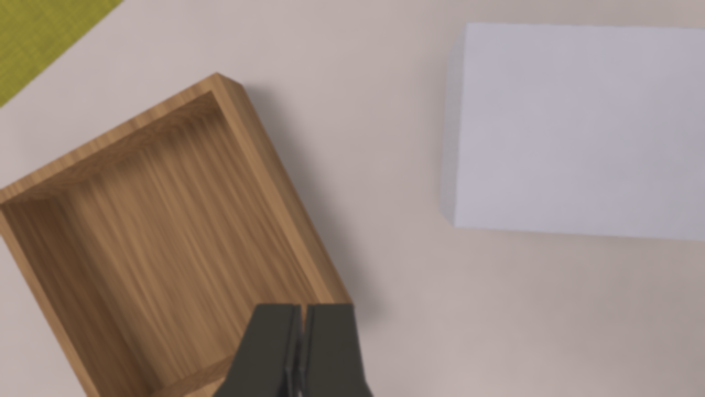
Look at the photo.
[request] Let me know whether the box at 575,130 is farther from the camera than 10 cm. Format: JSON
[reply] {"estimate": true}
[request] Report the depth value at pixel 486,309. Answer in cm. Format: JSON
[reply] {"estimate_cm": 33.2}
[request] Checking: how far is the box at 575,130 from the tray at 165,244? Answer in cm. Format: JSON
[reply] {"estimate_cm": 25.2}
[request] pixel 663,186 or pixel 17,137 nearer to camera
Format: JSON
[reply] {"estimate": "pixel 663,186"}
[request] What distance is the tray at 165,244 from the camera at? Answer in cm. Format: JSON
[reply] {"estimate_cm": 34.1}
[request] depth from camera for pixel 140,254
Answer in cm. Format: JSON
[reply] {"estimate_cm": 34.3}
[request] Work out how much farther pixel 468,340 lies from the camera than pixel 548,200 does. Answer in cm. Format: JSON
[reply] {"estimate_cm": 8.8}
